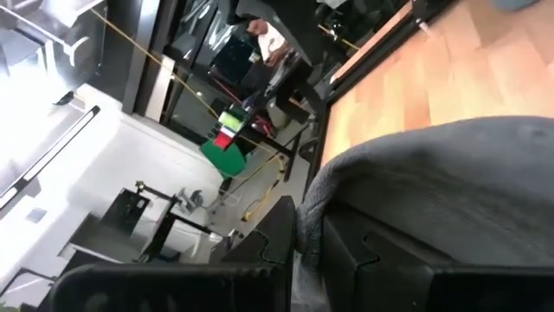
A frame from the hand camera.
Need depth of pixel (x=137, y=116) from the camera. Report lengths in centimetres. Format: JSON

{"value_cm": 534.3}

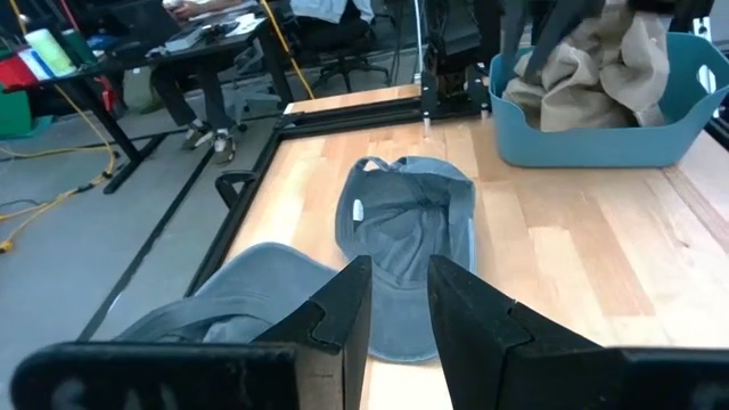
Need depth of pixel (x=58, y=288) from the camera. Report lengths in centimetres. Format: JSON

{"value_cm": 203.2}

